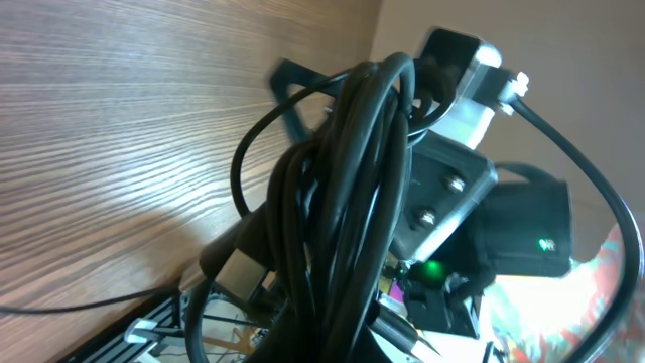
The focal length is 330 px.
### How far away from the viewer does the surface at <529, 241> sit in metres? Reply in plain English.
Measured from the camera, the surface at <529, 241> is 0.216 m away.

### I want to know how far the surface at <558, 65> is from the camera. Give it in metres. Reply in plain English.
The estimated depth of the surface at <558, 65> from the camera is 0.681 m.

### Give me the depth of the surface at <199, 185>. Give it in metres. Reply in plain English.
The distance between the camera and the surface at <199, 185> comes out to 0.421 m.

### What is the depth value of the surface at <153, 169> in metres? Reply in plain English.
Measured from the camera, the surface at <153, 169> is 0.349 m away.

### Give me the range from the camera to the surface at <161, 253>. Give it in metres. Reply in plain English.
The picture puts the surface at <161, 253> at a depth of 0.401 m.

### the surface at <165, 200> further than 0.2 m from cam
Yes.

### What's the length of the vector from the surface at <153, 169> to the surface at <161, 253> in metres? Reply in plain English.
The vector from the surface at <153, 169> to the surface at <161, 253> has a length of 0.115 m.

